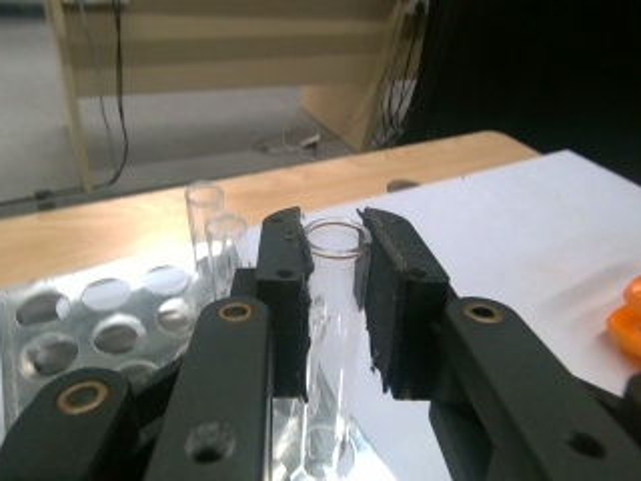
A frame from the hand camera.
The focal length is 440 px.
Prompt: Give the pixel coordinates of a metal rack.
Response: x=63, y=331

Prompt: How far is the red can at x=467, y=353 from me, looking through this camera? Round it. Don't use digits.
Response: Red can not visible.

